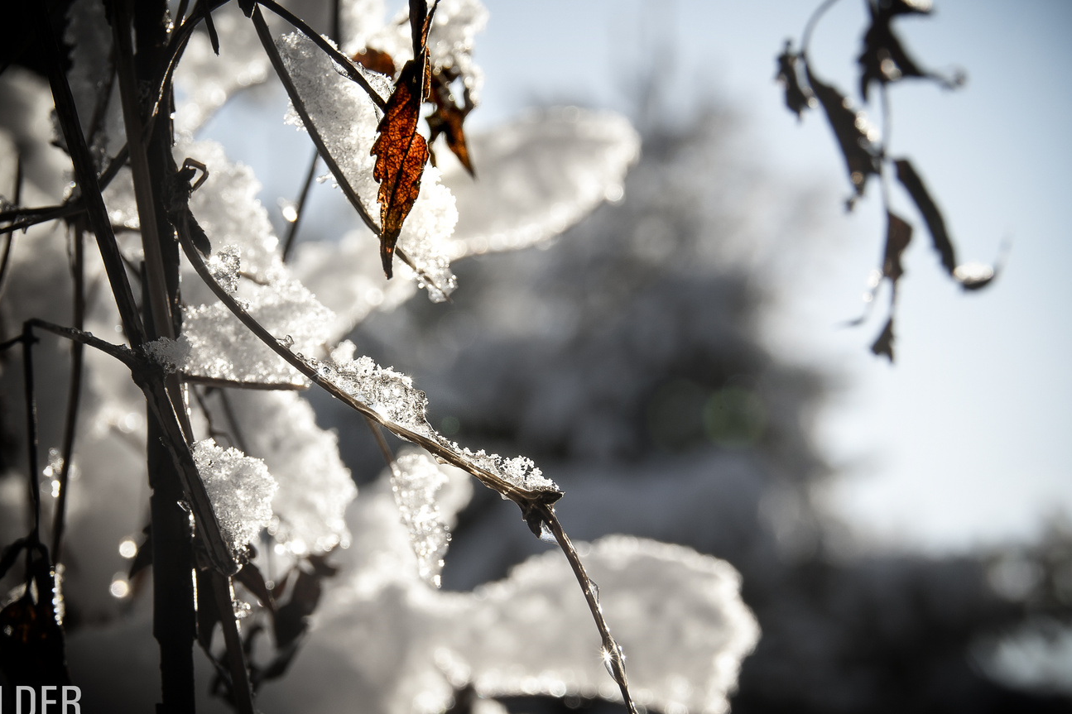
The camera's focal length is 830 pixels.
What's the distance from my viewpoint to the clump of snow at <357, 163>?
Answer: 24.5 cm, roughly.
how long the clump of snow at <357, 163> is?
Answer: My estimate is 8.9 cm.
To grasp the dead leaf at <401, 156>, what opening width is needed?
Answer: About 1.4 cm.
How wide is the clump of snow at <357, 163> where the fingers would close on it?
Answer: It measures about 2.8 cm.
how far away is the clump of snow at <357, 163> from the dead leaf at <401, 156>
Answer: They're about 3.2 cm apart.
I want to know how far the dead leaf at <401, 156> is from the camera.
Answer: Maybe 21.8 cm.
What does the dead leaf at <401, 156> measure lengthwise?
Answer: 5.7 cm or so.
